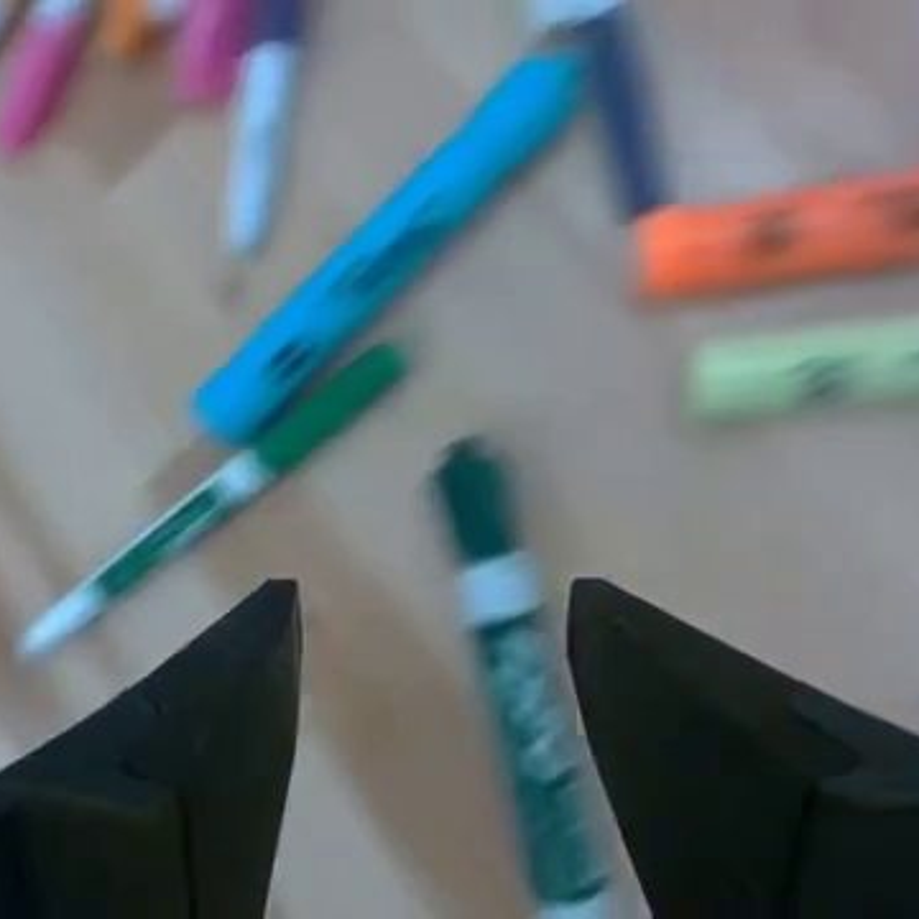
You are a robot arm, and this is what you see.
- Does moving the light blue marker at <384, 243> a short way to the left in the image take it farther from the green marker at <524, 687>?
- Yes.
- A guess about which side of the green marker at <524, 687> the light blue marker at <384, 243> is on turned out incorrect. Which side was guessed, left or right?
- Right.
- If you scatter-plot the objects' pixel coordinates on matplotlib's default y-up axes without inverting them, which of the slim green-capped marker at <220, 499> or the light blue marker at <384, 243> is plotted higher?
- The slim green-capped marker.
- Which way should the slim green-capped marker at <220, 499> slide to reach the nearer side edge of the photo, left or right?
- Left.
